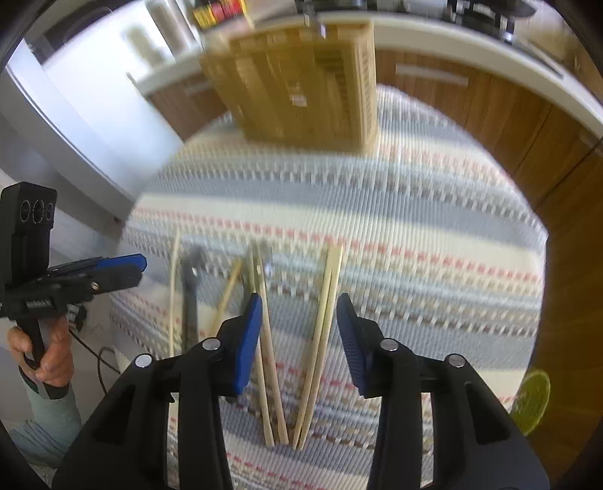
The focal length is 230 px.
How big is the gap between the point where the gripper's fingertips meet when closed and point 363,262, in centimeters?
9.7

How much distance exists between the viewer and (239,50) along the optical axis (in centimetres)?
15.2

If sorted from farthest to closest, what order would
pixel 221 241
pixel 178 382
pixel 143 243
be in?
pixel 143 243
pixel 221 241
pixel 178 382

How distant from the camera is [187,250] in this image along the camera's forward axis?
26.2 cm

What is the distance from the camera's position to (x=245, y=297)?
221 mm

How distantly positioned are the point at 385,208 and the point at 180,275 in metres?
0.242

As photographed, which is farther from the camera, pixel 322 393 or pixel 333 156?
pixel 333 156

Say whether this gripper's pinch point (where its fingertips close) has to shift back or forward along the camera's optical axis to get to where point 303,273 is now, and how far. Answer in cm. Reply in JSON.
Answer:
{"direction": "forward", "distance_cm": 8.7}

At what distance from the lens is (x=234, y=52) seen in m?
0.156

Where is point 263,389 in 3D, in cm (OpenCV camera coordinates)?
(-3.4, 13.1, 18.1)

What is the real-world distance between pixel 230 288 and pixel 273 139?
0.195 m

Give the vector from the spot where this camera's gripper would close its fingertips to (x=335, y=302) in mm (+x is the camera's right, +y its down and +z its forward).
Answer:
(29, 13, 69)

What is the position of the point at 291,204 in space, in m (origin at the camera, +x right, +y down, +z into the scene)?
(-0.010, -0.045, 0.248)

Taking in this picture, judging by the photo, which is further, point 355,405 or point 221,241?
point 221,241

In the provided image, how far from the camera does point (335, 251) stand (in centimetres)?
21.2

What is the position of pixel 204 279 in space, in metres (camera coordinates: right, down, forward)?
(-0.106, 0.038, 0.240)

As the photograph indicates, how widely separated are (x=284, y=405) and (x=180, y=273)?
18.9cm

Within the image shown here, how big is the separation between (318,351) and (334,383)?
0.033 m

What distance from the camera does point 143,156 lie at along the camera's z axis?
510 mm

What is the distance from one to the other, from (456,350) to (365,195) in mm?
177

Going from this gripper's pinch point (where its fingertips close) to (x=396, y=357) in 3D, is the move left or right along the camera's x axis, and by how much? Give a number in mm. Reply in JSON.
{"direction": "right", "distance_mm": 32}

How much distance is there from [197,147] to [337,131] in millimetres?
244

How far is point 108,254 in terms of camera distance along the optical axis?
2.319 feet

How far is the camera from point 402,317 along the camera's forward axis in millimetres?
180

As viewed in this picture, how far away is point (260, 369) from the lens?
0.189m

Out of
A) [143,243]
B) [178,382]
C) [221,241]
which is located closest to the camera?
[178,382]
